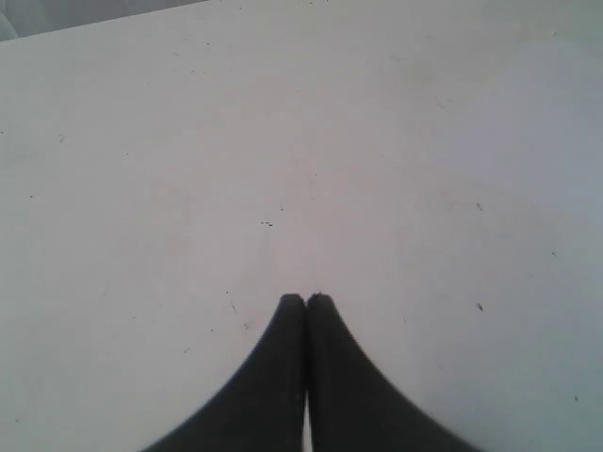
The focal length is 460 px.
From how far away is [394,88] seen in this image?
435mm

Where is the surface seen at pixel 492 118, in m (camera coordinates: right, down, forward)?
(0.156, -0.070, 0.378)

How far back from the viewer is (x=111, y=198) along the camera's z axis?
14.98 inches

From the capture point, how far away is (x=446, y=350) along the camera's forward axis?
0.24 m

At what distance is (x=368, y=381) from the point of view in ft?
0.26

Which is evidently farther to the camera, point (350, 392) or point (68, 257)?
point (68, 257)

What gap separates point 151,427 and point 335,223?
165 millimetres

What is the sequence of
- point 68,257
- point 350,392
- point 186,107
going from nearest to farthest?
1. point 350,392
2. point 68,257
3. point 186,107

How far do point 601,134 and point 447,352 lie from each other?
21.8 cm

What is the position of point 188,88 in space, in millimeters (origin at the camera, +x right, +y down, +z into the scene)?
(-119, -126, 499)

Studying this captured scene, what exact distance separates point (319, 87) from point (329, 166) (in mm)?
125

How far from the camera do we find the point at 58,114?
498 millimetres

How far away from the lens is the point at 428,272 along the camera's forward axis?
0.28 m

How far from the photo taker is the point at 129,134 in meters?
0.45

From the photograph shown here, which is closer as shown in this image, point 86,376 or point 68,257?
point 86,376

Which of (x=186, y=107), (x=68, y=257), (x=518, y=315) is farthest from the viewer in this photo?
(x=186, y=107)

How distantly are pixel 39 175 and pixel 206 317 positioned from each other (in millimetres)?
244

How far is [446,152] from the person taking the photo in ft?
1.17

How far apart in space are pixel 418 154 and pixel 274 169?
114 millimetres

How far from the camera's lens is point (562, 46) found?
0.43m

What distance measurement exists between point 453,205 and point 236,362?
0.572 feet

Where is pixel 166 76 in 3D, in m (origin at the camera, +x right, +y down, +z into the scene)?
(-0.151, -0.145, 0.526)
